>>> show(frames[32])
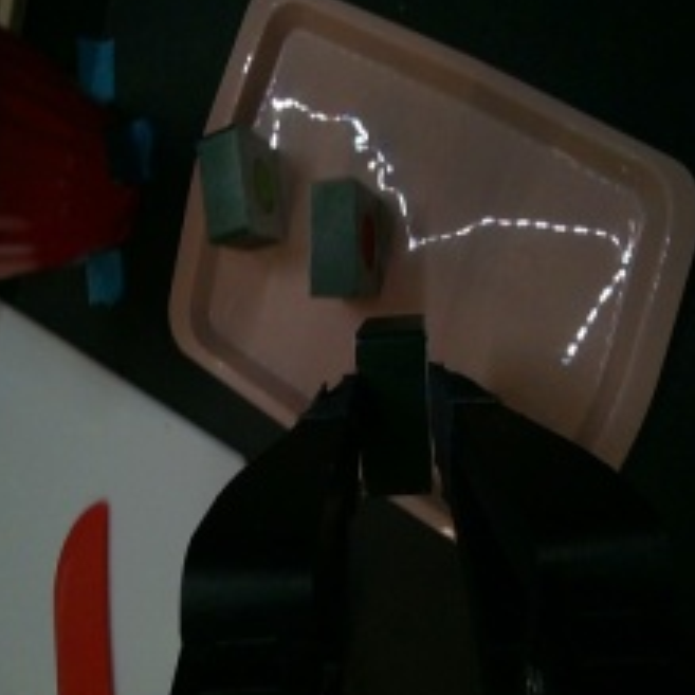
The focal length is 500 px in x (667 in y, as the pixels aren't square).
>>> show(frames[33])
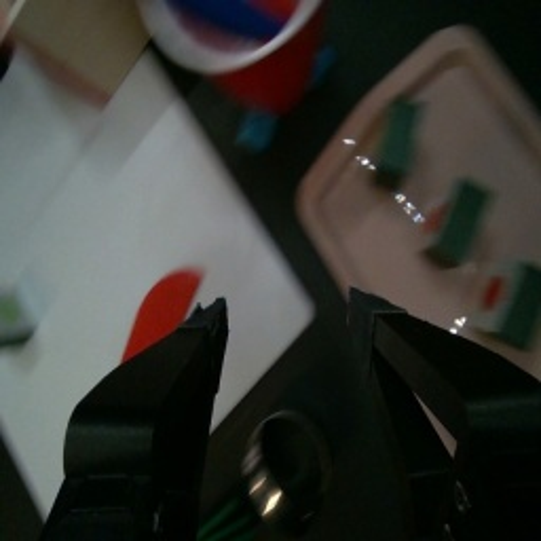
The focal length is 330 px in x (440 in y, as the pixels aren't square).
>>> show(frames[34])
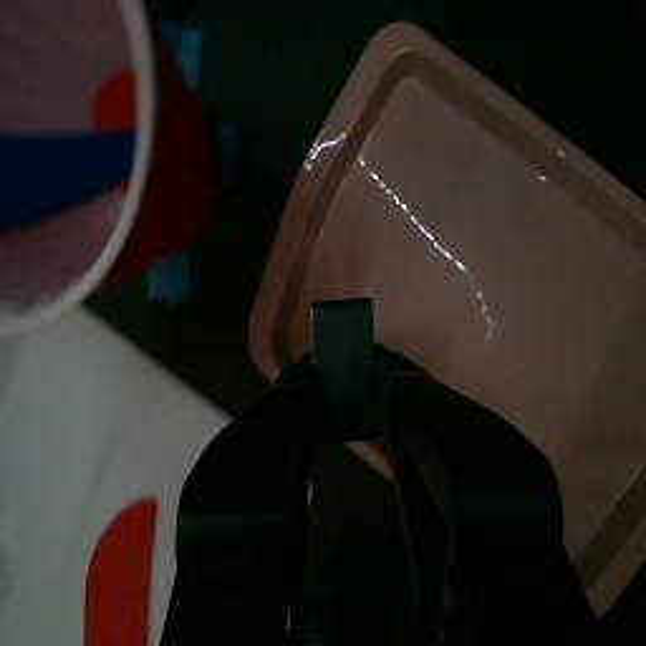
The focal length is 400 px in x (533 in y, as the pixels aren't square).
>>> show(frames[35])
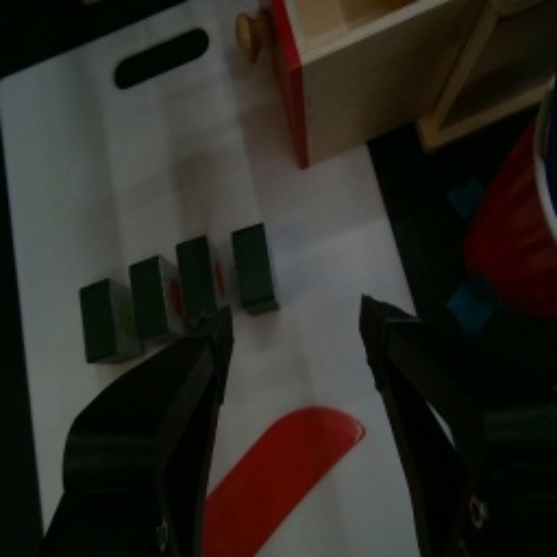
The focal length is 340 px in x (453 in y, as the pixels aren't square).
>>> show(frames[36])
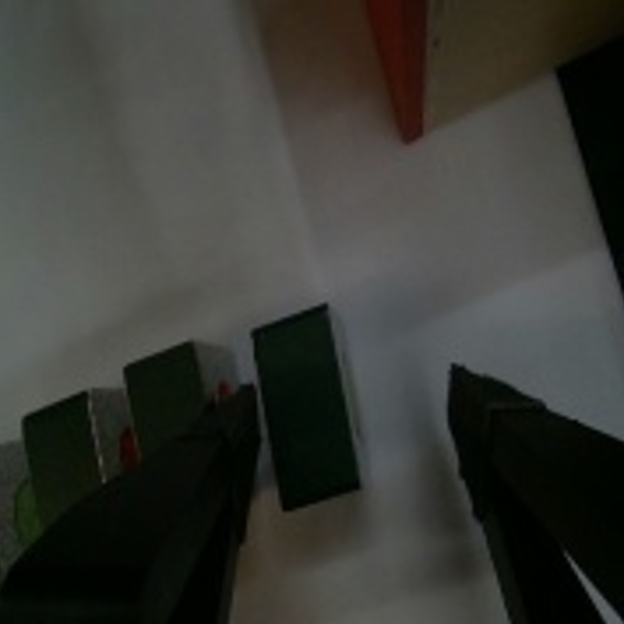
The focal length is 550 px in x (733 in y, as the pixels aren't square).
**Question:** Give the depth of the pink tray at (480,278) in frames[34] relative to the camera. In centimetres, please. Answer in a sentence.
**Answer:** It's roughly 18.8 centimeters from the lens.

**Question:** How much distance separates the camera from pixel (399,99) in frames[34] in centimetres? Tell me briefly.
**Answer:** 18.5 centimeters.

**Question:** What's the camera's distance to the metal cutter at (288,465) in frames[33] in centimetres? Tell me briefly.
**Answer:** Roughly 25.7 centimeters.

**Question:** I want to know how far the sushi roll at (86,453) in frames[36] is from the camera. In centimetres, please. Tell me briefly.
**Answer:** Approximately 13.7 centimeters.

